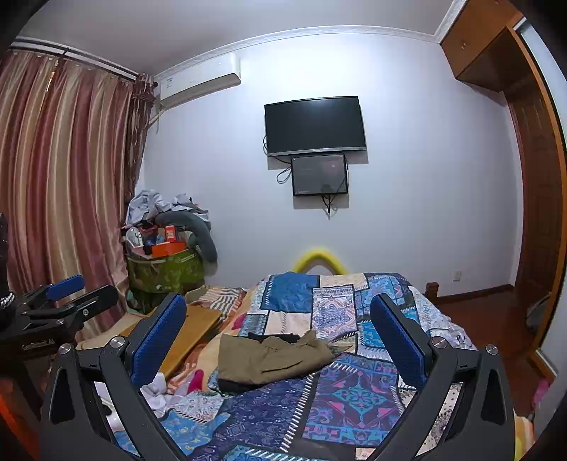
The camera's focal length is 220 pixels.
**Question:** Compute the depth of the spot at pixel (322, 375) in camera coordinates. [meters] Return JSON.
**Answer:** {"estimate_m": 0.40}

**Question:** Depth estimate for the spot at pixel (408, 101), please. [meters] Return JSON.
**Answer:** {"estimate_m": 1.26}

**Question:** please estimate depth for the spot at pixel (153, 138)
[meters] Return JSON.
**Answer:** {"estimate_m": 1.83}

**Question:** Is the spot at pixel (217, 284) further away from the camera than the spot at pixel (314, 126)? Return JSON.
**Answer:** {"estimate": true}

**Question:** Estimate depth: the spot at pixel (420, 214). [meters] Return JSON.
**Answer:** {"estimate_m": 1.40}

